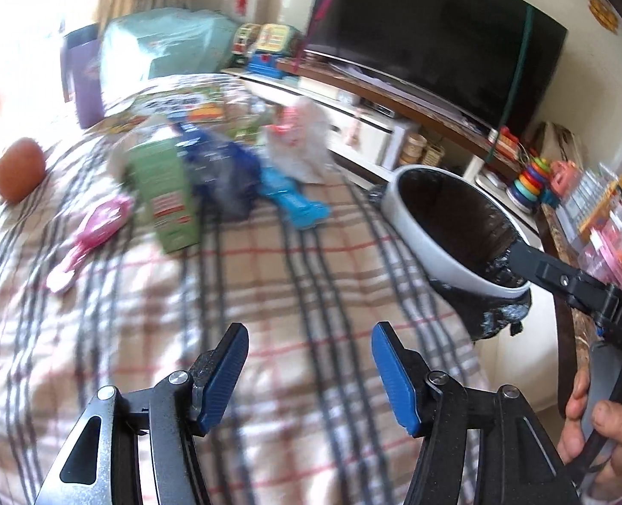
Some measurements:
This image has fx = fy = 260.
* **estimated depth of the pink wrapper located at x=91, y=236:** 15.8 centimeters
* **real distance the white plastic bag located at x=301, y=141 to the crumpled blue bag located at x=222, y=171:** 8.7 centimeters
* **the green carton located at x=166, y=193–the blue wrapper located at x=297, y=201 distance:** 10.9 centimeters
